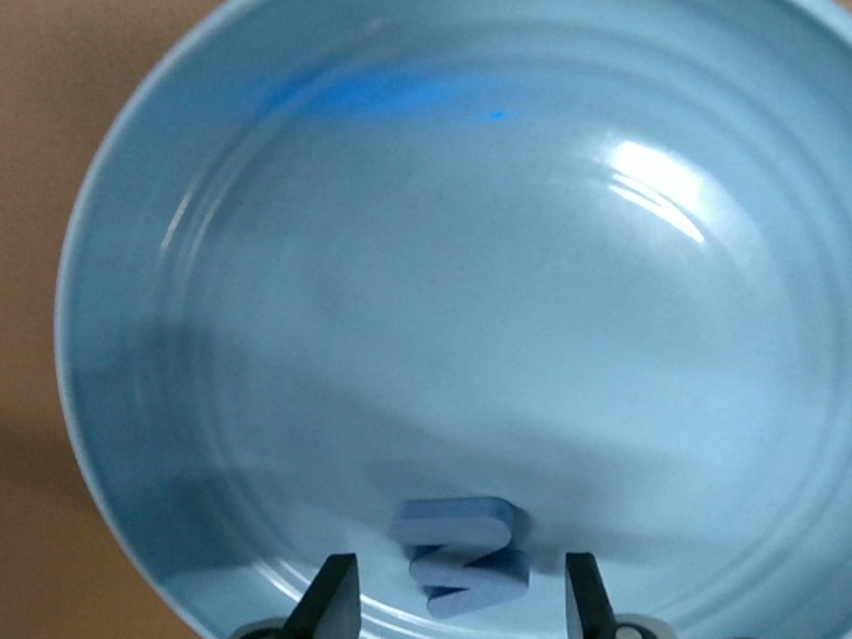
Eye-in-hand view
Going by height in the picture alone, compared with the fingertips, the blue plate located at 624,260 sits higher.
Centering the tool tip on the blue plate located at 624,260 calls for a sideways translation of 1.5 inches to the right.
